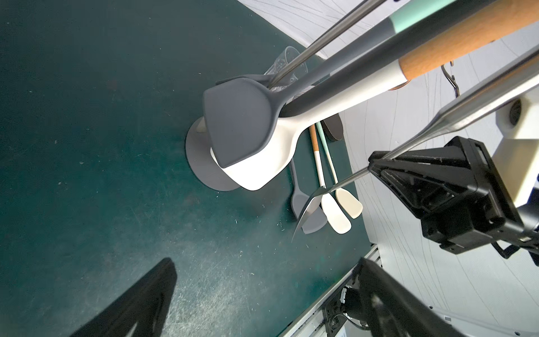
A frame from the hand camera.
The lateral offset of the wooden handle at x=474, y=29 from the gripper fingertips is 124 mm to the right.
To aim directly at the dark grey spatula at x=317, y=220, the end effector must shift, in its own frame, down.
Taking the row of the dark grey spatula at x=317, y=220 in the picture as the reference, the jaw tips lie below it.
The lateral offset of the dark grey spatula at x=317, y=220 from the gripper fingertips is 118 mm to the right.
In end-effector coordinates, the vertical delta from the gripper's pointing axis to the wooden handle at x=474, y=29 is 104 mm up.
